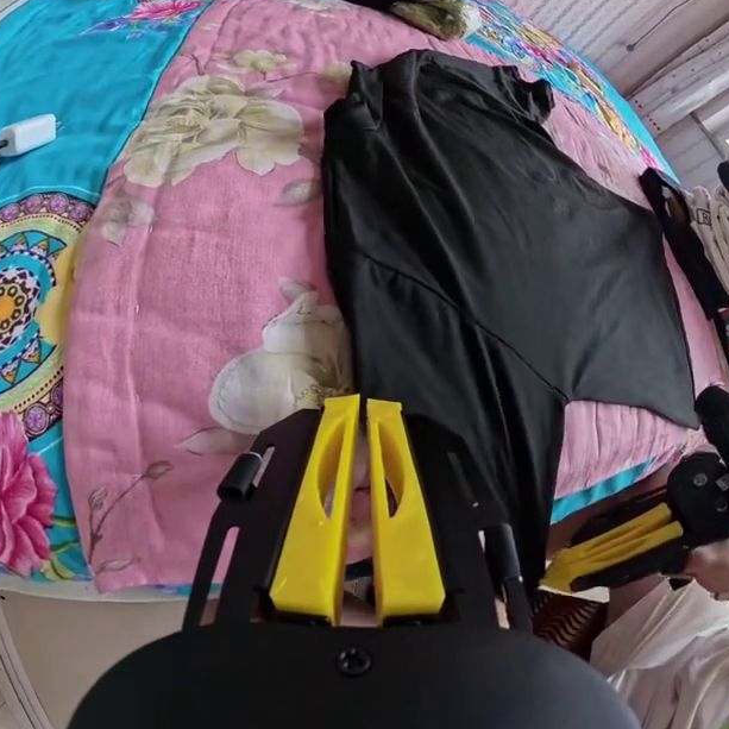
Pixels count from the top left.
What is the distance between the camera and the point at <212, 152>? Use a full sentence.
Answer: The estimated depth of the point at <212, 152> from the camera is 8.8 inches.
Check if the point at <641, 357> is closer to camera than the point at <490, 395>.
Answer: no
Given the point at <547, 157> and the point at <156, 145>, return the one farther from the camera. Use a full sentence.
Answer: Between the point at <547, 157> and the point at <156, 145>, the greater distance from the camera belongs to the point at <547, 157>.
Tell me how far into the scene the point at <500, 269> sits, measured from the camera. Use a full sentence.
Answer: From where the picture was taken, the point at <500, 269> is about 11.1 inches away.
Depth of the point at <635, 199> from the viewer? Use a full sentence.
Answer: In this image, the depth of the point at <635, 199> is roughly 23.4 inches.
